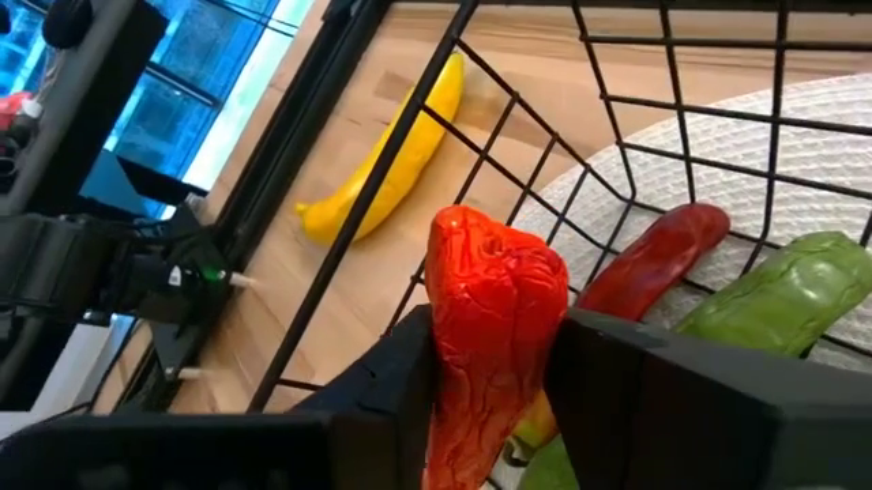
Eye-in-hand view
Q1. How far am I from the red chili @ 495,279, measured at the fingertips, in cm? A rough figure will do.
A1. I'd put it at 3 cm.

